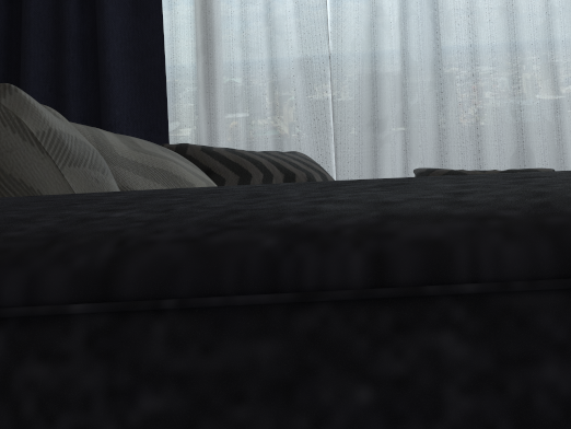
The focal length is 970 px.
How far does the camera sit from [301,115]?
3.52m

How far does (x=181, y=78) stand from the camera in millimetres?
3581

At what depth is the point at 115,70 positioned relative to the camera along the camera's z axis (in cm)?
353

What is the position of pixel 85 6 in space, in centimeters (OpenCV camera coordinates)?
(-75, -78, 362)

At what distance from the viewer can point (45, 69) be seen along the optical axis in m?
3.60

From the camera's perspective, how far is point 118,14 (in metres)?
3.55

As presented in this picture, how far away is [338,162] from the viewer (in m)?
3.47

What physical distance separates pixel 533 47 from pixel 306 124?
87 centimetres

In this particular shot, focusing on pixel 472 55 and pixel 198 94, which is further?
pixel 198 94

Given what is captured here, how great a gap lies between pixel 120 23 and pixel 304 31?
0.68m

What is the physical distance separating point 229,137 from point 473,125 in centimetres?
89

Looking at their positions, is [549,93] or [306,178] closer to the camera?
[306,178]

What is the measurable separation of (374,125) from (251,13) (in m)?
0.63

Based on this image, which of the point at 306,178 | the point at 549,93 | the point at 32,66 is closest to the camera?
the point at 306,178

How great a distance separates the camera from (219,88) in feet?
11.6

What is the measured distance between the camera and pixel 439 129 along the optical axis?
11.1 ft

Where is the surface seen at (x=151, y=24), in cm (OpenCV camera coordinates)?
(-49, -69, 354)

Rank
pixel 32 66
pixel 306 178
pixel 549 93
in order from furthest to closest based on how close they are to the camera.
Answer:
1. pixel 32 66
2. pixel 549 93
3. pixel 306 178

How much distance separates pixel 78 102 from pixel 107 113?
5.3 inches

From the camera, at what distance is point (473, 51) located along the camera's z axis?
337 centimetres

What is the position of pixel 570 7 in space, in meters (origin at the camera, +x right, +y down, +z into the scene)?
(1.01, -0.73, 3.31)

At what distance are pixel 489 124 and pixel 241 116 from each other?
2.97 ft

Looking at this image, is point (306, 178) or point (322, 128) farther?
point (322, 128)
